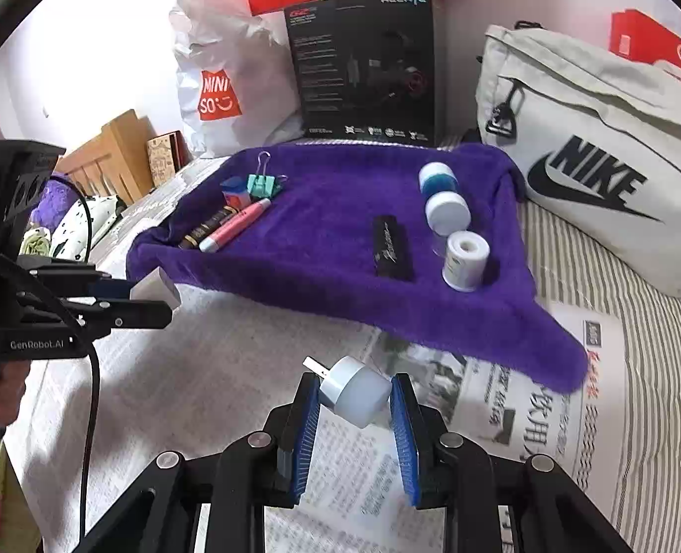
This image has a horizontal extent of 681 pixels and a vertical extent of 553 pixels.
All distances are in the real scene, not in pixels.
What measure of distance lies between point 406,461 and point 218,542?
55 millimetres

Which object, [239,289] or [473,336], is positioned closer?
[473,336]

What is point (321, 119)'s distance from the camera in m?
0.44

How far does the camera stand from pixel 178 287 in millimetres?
261

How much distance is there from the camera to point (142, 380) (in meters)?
0.19

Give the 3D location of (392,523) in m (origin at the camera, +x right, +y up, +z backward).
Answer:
(0.024, -0.118, -0.110)

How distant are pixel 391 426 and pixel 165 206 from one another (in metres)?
0.43

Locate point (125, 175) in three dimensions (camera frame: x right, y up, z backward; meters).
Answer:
(-0.701, 0.345, -0.776)

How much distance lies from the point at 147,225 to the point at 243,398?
12.46 inches

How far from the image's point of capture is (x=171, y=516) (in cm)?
4.5

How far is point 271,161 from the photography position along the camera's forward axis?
36.9 centimetres

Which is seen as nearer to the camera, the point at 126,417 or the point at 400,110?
the point at 126,417

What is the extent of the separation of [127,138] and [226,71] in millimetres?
626

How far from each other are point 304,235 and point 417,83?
26.1 cm

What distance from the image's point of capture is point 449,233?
24.1cm

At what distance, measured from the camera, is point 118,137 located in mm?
665

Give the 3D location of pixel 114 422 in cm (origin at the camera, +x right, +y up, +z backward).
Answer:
(-16.9, -10.2, -16.0)

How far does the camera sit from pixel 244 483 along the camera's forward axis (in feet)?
0.19

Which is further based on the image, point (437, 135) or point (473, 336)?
point (437, 135)

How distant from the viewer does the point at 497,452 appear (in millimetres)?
127

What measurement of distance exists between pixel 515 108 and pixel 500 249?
0.16 m

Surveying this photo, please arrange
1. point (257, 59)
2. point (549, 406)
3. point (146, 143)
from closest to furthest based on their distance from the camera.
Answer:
point (549, 406) < point (257, 59) < point (146, 143)

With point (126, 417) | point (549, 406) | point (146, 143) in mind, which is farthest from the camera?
point (146, 143)
